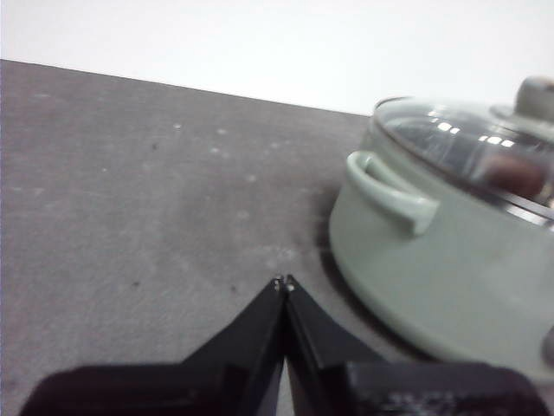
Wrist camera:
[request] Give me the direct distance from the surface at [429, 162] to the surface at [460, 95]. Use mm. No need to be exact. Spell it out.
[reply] Seven hundred thirty millimetres
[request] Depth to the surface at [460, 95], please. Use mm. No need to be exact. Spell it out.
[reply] Eight hundred seventy-five millimetres
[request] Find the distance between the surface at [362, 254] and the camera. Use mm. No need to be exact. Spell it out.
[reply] Two hundred ninety-five millimetres
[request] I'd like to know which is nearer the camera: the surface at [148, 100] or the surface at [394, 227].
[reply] The surface at [394, 227]
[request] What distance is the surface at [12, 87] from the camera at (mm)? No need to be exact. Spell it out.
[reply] Five hundred fifty-seven millimetres
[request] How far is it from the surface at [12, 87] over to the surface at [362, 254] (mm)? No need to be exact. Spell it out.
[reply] Five hundred fifty-five millimetres
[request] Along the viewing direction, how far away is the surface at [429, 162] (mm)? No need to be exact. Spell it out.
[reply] Two hundred forty-seven millimetres
